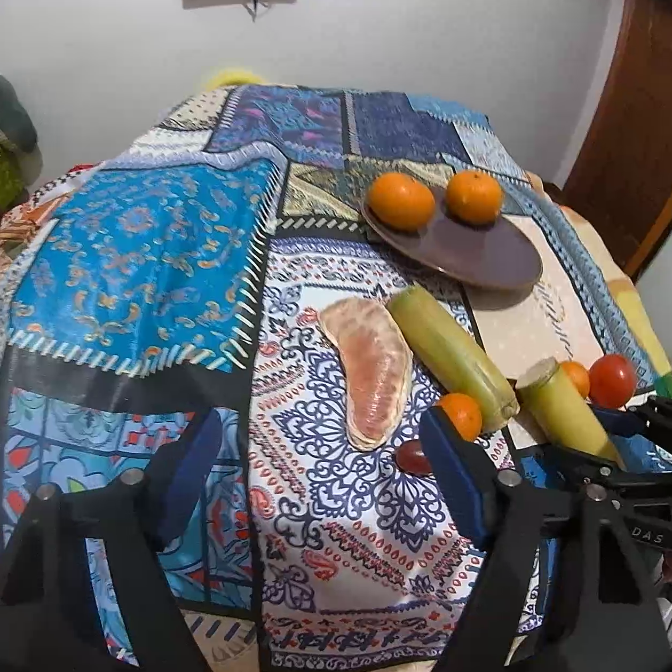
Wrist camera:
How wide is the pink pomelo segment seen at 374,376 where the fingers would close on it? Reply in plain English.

Edge to edge, the pink pomelo segment seen at 374,376 spans 0.044 m.

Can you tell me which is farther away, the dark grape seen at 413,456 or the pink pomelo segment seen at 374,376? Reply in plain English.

Depth comparison of the dark grape seen at 413,456 and the pink pomelo segment seen at 374,376: the farther is the pink pomelo segment.

